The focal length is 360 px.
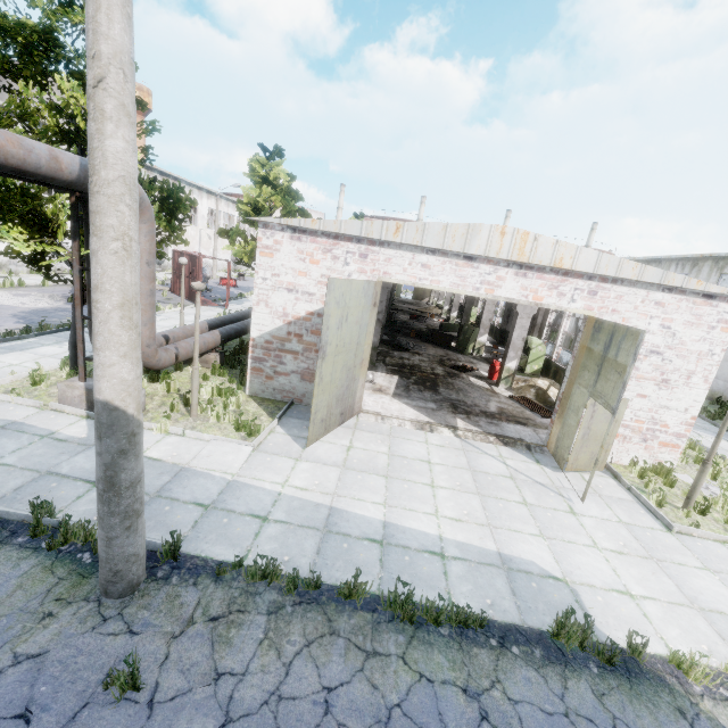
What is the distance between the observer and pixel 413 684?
13.2 ft

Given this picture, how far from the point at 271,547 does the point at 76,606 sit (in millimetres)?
2342

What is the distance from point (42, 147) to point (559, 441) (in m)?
12.3

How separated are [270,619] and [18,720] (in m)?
2.29

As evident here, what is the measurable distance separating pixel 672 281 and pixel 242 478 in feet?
35.9

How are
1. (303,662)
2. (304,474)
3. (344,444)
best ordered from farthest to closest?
(344,444)
(304,474)
(303,662)

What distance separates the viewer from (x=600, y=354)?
8.49 m

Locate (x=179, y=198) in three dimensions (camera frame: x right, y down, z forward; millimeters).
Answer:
(-5114, -4579, 10070)

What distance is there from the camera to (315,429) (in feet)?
27.9

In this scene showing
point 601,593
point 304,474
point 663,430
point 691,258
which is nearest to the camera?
point 601,593

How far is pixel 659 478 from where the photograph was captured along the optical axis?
32.7 feet

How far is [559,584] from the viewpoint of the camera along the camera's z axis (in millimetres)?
5766

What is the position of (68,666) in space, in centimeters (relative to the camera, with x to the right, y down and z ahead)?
(-296, 303, 366)

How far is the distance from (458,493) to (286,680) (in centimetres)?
487

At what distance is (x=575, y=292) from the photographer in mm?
9430

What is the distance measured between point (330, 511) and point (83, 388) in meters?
6.54

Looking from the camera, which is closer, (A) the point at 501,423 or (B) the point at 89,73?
(B) the point at 89,73

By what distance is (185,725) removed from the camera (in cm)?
338

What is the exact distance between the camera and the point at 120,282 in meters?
3.50

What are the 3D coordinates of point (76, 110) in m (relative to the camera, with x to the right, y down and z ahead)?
(-6.01, -5.30, 7.62)

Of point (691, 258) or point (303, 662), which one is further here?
point (691, 258)

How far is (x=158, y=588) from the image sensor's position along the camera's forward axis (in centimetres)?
459
